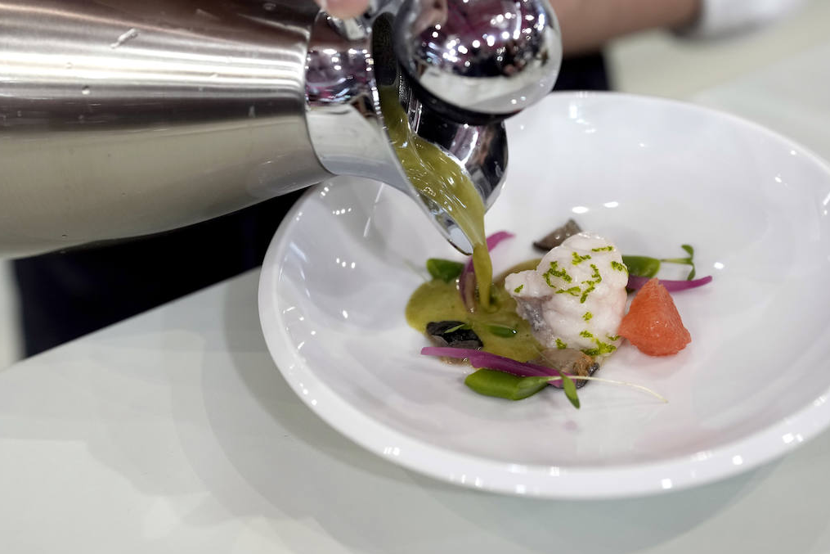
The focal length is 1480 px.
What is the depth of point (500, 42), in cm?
52.4
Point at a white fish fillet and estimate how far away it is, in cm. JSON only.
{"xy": [574, 294], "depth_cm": 59.2}
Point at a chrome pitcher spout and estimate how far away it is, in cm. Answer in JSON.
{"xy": [430, 69], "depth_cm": 53.0}
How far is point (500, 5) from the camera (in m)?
0.526
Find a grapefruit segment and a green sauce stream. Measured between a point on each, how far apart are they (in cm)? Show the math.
Grapefruit segment: pixel (653, 322), depth ≈ 59.1 cm
Green sauce stream: pixel (441, 187), depth ≈ 58.7 cm
Offset across the image ≈ 10.0 cm
Depth offset = 59.1 - 58.7 = 0.4 cm
Total distance = √(offset across the image² + depth offset²) = √(10.0² + 0.4²) = 10.0 cm
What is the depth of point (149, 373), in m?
0.627
